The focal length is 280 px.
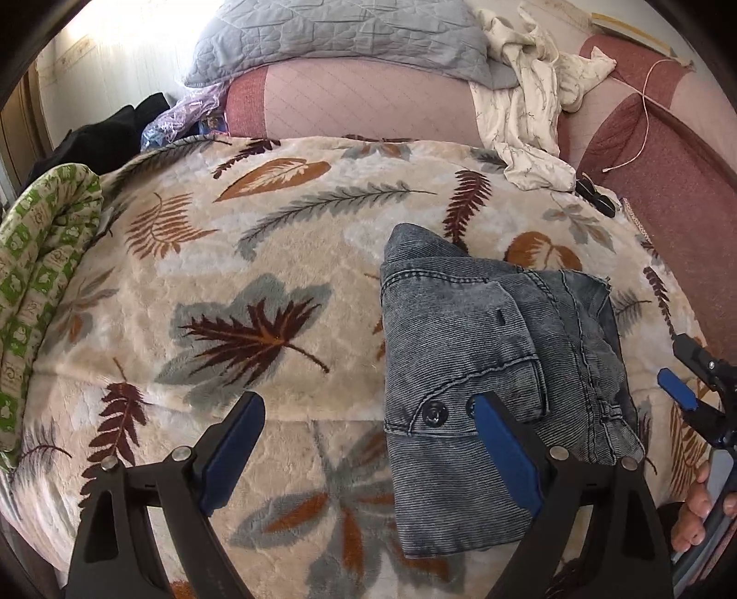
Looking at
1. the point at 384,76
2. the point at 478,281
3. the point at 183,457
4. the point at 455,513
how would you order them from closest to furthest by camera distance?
the point at 183,457
the point at 455,513
the point at 478,281
the point at 384,76

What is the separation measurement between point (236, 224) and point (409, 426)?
11.49 inches

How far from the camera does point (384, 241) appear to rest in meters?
0.294

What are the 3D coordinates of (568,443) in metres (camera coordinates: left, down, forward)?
(-0.105, 0.066, 0.109)

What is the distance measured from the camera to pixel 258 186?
35.0cm

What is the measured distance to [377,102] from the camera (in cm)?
42.1

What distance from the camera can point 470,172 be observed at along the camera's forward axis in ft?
1.346

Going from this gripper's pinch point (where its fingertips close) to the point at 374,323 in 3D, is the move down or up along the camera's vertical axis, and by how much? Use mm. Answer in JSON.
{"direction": "up", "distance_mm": 30}

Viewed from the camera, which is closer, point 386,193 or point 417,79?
point 386,193

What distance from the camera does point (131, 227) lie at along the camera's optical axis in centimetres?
28.5

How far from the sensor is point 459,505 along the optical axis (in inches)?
4.37

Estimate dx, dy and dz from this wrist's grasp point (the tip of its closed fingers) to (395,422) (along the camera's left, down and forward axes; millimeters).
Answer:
(-17, 27, 29)

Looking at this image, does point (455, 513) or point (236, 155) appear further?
point (236, 155)

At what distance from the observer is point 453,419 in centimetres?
13.6

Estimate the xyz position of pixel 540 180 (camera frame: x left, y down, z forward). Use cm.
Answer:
(-31.7, -25.2, 40.5)

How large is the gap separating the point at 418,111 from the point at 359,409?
531 millimetres

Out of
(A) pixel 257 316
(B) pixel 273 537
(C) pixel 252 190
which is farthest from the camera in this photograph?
(C) pixel 252 190

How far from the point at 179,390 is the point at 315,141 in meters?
0.461

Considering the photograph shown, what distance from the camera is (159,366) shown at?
0.191 meters

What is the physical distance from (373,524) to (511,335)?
0.466 feet

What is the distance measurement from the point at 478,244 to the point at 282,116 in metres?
0.432

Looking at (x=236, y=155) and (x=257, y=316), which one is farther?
(x=236, y=155)

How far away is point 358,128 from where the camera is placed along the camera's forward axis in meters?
0.454

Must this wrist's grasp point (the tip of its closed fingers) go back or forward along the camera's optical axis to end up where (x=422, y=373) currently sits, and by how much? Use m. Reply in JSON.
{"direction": "forward", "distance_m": 0.023}

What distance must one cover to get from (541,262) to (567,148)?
0.518 meters

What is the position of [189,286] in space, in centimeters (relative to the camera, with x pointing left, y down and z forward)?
(17.9, -3.1, 24.2)

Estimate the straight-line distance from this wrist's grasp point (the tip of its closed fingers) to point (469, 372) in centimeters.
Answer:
5.8
